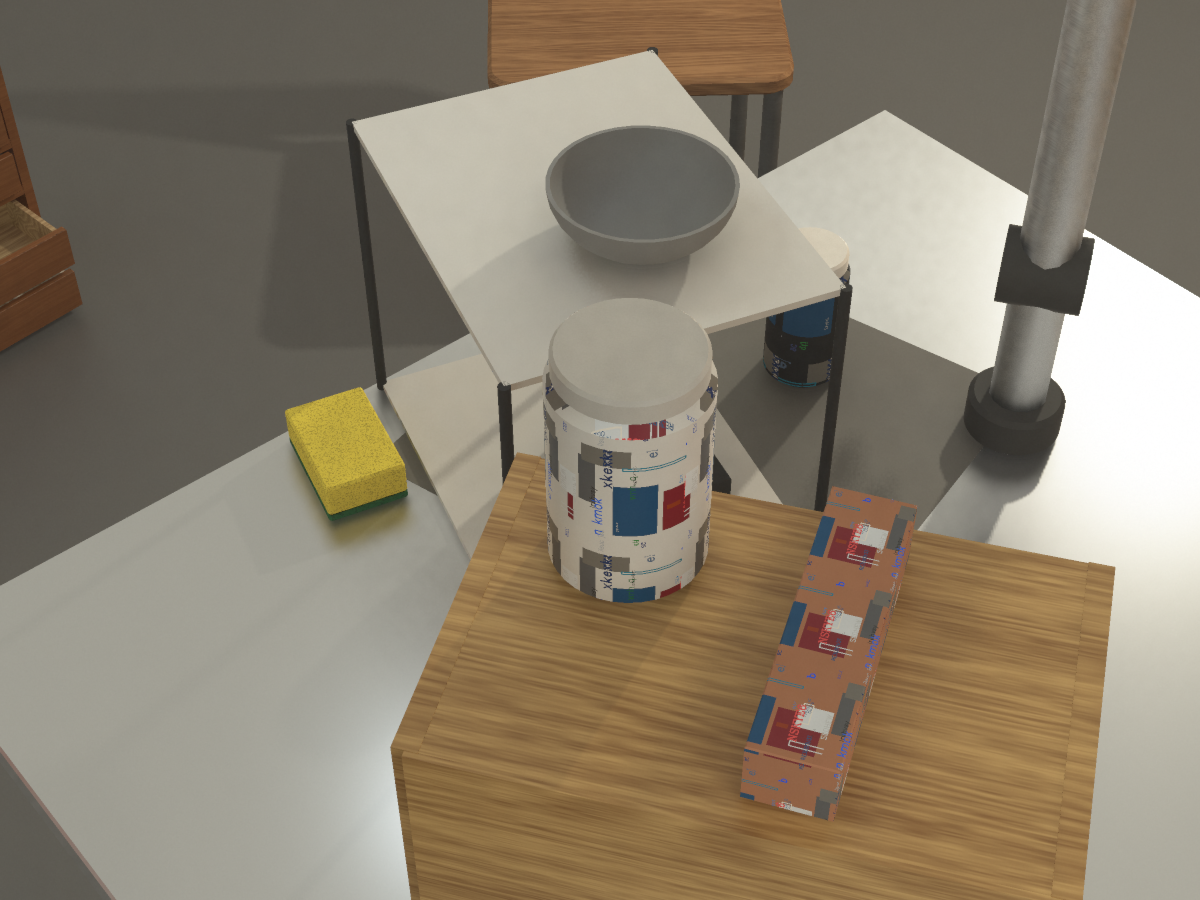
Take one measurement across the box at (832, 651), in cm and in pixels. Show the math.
Physical size: about 4.7 cm
Opposite edges: (782, 637), (877, 664)
Size in the image = sqrt((877 - 782)^2 + (664 - 637)^2) = 99 px
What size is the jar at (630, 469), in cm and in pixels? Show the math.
Physical size: about 15.8 cm
Opposite edges: (630, 298), (630, 602)
Size in the image = 602 - 298 = 304 px
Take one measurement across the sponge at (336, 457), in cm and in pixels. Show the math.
Physical size: about 6.8 cm
Opposite edges: (306, 472), (386, 433)
Size in the image = sqrt((386 - 306)^2 + (472 - 433)^2) = 89 px
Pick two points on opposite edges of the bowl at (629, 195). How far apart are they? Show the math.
Physical size: about 12.5 cm
Opposite edges: (547, 195), (738, 195)
Size in the image = 738 - 547 = 191 px
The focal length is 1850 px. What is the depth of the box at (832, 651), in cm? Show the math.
Distance = focal length * physical size / size in the image = 1850 * 4.7 / 99 = 87.8 cm
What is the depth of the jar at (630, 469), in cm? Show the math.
Distance = focal length * physical size / size in the image = 1850 * 15.8 / 304 = 96.2 cm
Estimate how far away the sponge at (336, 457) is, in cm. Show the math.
Distance = focal length * physical size / size in the image = 1850 * 6.8 / 89 = 141.3 cm
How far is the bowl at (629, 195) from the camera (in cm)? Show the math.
Distance = focal length * physical size / size in the image = 1850 * 12.5 / 191 = 121.1 cm
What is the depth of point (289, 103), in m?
3.39
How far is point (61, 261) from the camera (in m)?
2.87
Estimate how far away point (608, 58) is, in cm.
266.2
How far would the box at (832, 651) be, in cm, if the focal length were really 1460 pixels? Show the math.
Distance = focal length * physical size / size in the image = 1460 * 4.7 / 99 = 69.3 cm
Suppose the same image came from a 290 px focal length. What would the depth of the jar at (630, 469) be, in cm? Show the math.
Distance = focal length * physical size / size in the image = 290 * 15.8 / 304 = 15.1 cm
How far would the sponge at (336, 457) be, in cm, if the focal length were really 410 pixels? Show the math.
Distance = focal length * physical size / size in the image = 410 * 6.8 / 89 = 31.3 cm
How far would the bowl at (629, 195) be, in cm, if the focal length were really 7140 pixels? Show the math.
Distance = focal length * physical size / size in the image = 7140 * 12.5 / 191 = 467.3 cm
